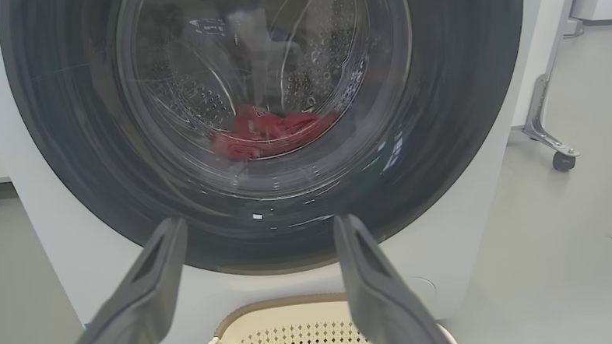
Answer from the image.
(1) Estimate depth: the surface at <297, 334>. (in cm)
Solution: ~52.8 centimeters
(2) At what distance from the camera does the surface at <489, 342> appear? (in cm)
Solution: ~62.4 centimeters
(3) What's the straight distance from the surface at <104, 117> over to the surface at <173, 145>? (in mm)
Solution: ~78 millimeters
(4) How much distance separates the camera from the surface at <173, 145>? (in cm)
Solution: ~40.3 centimeters
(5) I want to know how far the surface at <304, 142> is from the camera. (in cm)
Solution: ~47.0 centimeters
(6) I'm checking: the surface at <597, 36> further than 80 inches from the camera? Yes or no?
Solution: yes
